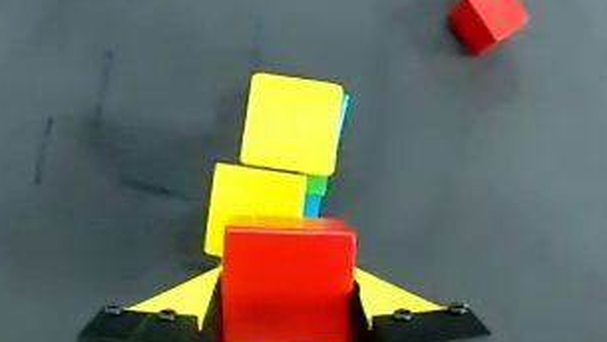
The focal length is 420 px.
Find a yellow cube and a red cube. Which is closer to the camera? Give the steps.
Yellow cube: pixel (293, 112), depth ≈ 13.8 cm
Red cube: pixel (488, 16), depth ≈ 20.4 cm
Comparison: 13.8 < 20.4
Closer to the camera: yellow cube
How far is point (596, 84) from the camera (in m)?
0.231
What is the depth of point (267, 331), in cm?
9.3
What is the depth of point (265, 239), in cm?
9.5
